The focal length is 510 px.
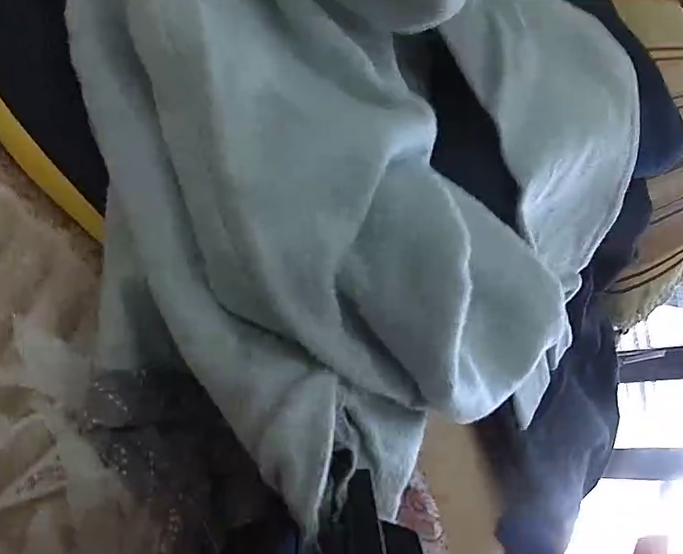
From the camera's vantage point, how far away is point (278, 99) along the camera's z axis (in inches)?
4.62

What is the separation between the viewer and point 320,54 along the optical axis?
0.122 m

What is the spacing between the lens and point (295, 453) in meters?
0.102

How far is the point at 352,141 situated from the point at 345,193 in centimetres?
1.4

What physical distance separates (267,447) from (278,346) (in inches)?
0.92

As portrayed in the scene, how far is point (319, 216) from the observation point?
116 millimetres

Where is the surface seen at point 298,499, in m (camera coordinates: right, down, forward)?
(-0.009, 0.047, 0.100)

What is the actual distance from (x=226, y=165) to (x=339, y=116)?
0.031 m

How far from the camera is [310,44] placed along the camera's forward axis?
121mm

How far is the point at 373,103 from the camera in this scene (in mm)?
124

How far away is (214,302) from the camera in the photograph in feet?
0.378

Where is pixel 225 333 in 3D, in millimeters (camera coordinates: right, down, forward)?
(-26, 13, 113)

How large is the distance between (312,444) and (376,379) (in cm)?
2.2

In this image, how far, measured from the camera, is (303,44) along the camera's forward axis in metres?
0.121

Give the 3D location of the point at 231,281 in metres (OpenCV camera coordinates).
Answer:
(-0.025, 0.001, 0.114)

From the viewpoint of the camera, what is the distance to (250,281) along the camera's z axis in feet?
0.370
